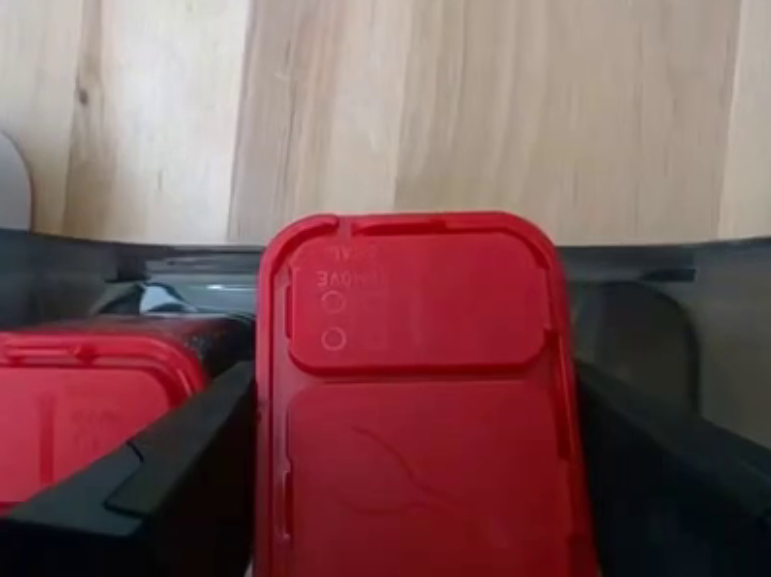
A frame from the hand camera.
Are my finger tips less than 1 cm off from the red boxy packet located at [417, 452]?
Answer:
No.
